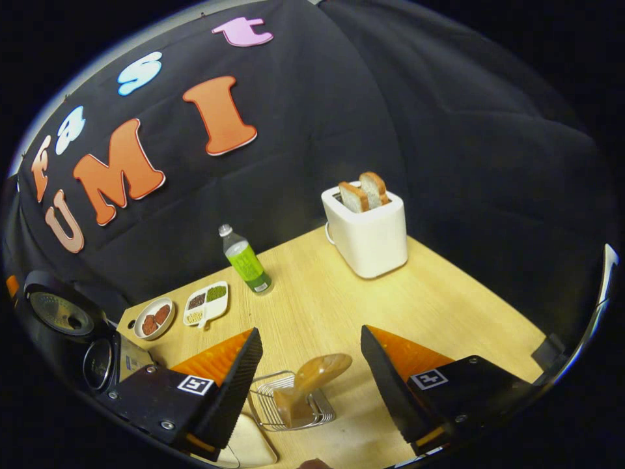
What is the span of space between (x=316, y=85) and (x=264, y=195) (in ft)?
1.432

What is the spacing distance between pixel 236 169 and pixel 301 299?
436 mm

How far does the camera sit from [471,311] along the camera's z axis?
9.38 inches

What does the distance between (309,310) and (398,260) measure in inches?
7.97

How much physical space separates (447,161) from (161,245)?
98.5 centimetres

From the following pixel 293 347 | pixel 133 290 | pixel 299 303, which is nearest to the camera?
pixel 293 347

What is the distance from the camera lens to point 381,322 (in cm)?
29.7

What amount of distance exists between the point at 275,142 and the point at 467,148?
0.572 metres

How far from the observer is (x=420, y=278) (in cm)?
34.5

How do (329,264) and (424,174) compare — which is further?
(424,174)

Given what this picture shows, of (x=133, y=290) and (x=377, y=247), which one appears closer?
(x=377, y=247)

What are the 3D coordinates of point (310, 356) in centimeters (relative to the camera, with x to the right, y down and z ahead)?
(-0.2, 22.1, 28.1)

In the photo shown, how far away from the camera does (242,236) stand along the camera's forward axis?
0.644 meters

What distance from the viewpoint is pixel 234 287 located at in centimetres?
52.8

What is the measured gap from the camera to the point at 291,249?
1.976 ft

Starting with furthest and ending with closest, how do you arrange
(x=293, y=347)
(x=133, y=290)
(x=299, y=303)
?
1. (x=133, y=290)
2. (x=299, y=303)
3. (x=293, y=347)

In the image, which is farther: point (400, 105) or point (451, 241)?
point (451, 241)

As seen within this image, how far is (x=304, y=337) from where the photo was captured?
323 mm

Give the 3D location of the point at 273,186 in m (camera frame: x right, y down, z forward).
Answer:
(-0.115, -0.163, 0.601)

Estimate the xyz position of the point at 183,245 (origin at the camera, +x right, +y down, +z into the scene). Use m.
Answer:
(-0.427, 0.038, 0.599)

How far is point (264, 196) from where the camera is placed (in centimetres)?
60.6

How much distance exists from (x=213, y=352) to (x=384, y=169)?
0.733m

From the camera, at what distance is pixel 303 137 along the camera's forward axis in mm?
554
